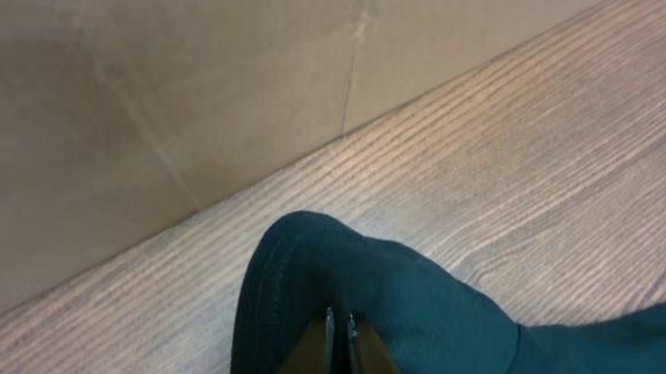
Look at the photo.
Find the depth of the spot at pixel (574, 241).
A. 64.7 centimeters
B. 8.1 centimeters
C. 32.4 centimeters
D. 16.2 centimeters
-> C.
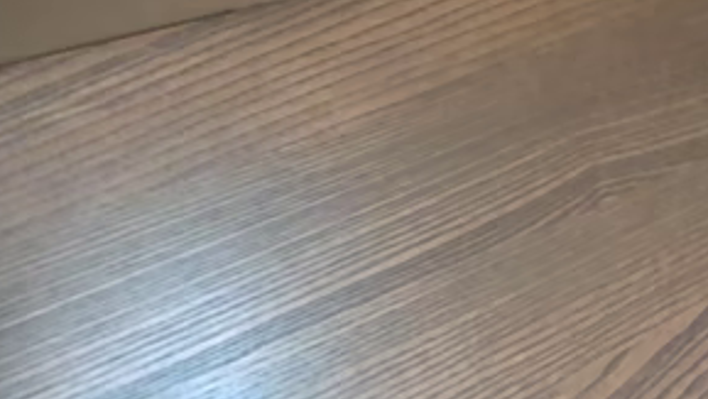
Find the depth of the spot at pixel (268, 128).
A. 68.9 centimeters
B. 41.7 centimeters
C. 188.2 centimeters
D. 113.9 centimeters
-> B.
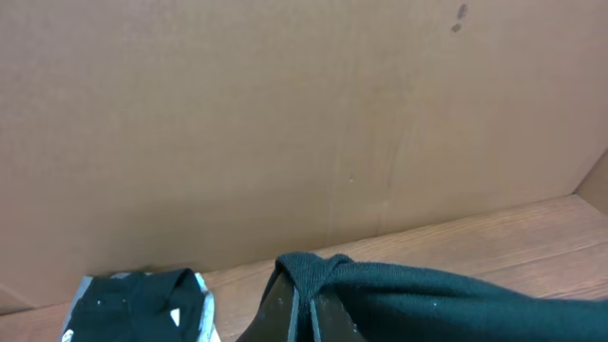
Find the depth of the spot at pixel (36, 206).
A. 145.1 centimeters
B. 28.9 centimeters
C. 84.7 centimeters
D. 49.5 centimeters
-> D.
